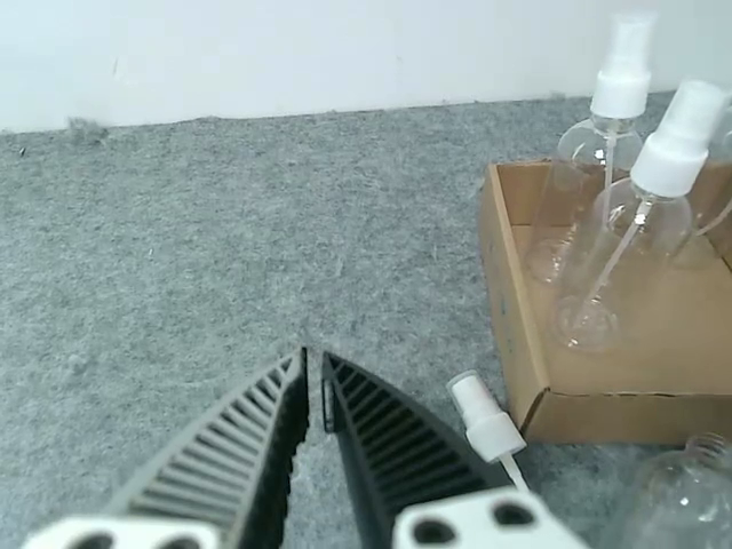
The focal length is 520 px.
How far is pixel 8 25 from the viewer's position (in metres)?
0.42

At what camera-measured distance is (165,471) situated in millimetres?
88

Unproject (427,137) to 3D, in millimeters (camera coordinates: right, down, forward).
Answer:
(54, -123, 453)

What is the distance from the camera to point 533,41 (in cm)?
45.6

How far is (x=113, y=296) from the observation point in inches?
13.28

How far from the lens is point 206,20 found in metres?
0.43

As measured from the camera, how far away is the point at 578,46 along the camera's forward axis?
0.46 metres

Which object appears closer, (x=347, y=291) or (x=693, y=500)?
(x=693, y=500)

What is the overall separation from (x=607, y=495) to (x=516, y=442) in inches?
1.99

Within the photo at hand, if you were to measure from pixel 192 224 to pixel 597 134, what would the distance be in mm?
274

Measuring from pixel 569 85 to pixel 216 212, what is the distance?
344 mm

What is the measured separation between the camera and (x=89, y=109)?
1.539ft

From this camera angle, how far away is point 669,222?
0.23m

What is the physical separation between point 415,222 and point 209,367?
175mm

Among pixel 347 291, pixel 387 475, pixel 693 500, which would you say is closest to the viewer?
pixel 387 475

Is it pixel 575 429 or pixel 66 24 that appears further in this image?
pixel 66 24

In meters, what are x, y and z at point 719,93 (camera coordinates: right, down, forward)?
(0.130, -0.067, 0.188)

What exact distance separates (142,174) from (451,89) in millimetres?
285

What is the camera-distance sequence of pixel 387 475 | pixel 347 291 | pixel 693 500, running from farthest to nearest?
pixel 347 291 → pixel 693 500 → pixel 387 475

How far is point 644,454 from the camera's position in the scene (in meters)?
0.26

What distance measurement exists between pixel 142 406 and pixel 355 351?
12.0 centimetres

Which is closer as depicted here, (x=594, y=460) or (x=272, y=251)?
(x=594, y=460)

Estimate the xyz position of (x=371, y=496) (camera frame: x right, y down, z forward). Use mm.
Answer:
(1, 36, 84)
